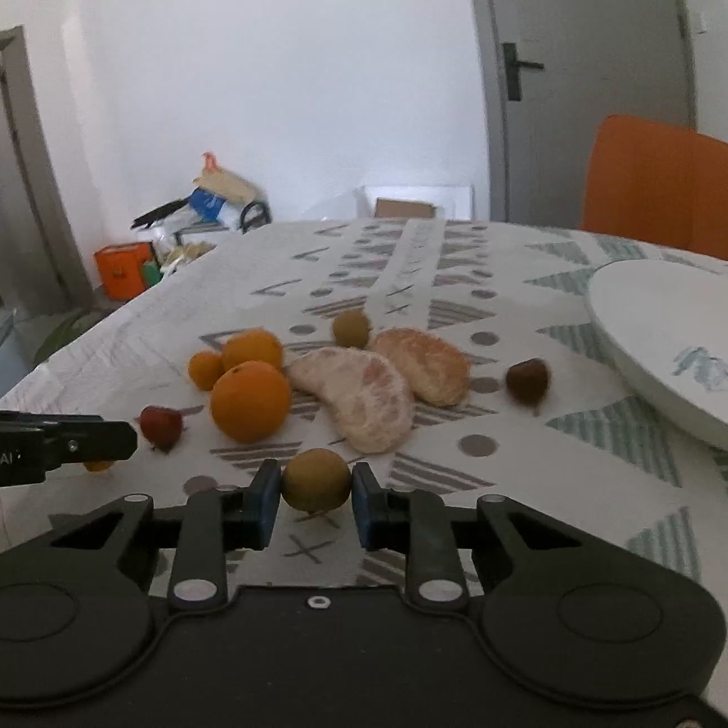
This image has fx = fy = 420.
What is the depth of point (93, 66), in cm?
164.6
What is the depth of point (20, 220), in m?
2.10
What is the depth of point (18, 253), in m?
2.25
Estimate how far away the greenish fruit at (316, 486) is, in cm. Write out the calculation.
Physical span ≈ 2.1 cm
Opposite edges: (314, 514), (320, 449)
Span in pixels = √((320 − 314)² + (514 − 449)²) = 65 px
Depth = focal length × physical span / span in pixels = 420 × 2.1 / 65 = 13.6 cm
